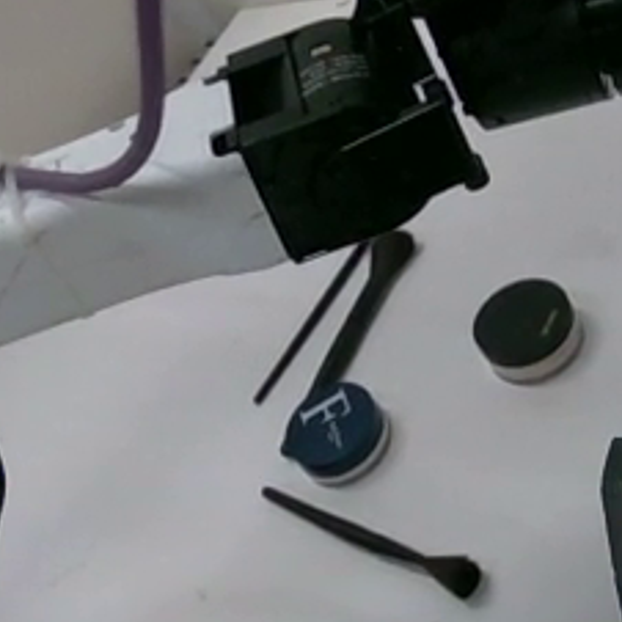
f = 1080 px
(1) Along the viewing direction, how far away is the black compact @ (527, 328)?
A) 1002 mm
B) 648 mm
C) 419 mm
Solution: B
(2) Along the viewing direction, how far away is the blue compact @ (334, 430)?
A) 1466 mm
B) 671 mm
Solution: B
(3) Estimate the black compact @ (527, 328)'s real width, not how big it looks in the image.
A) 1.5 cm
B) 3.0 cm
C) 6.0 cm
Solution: C
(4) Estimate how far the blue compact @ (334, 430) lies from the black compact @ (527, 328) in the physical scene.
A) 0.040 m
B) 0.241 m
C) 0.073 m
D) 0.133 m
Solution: D
